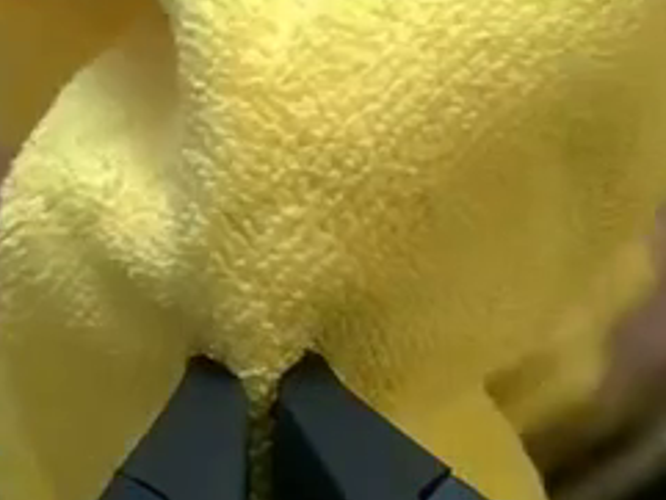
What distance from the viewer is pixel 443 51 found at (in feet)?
0.366

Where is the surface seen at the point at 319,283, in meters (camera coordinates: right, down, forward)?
(-0.002, 0.004, 0.105)

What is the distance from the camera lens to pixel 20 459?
33.8 cm

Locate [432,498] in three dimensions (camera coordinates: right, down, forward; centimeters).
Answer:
(0.7, 1.9, 7.2)

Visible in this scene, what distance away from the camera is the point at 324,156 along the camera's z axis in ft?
0.349

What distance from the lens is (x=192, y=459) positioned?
3.02 inches

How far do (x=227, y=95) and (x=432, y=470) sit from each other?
1.97 inches

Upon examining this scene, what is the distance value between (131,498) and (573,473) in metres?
0.279

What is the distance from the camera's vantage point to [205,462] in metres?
0.076

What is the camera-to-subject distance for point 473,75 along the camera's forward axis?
112 millimetres

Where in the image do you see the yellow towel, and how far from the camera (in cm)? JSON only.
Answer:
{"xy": [236, 288], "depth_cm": 10.2}

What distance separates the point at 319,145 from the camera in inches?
4.19

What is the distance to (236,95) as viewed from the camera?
4.13 inches
